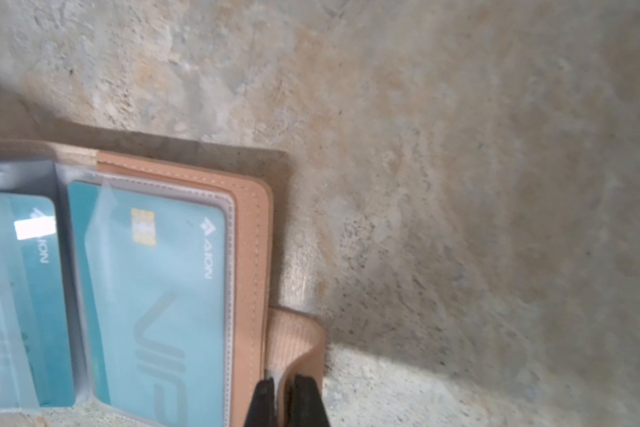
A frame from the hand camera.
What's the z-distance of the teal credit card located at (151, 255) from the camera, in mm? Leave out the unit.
116
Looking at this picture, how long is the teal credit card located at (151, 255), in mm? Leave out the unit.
83
